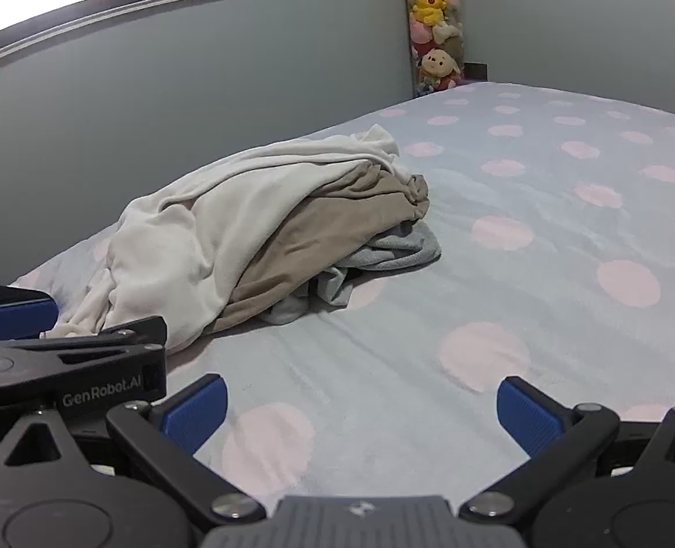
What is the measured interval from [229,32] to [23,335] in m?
1.508

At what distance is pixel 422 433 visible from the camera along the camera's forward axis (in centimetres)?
26.7

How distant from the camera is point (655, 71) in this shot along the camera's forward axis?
126.1 centimetres

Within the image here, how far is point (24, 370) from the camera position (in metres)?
0.106

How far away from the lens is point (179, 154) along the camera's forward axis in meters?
1.416

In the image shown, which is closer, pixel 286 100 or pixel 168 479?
pixel 168 479

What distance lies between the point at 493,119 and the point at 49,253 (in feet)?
4.408

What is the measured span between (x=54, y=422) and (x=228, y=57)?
5.258 feet

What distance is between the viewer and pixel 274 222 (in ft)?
1.306

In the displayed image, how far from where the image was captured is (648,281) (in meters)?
0.346

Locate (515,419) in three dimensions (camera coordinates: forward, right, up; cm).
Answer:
(11.6, 5.2, -4.3)

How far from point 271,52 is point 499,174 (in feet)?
4.187

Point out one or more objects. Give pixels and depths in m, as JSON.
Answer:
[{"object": "bed", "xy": [575, 210], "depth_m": 0.470}]

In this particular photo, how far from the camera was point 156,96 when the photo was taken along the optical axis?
1.287m

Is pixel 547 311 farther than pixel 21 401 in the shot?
Yes

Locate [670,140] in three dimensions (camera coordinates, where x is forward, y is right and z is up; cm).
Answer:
(66.1, 66.8, 27.4)

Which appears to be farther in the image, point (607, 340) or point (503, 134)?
point (503, 134)

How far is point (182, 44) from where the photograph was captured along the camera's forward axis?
1.278 m
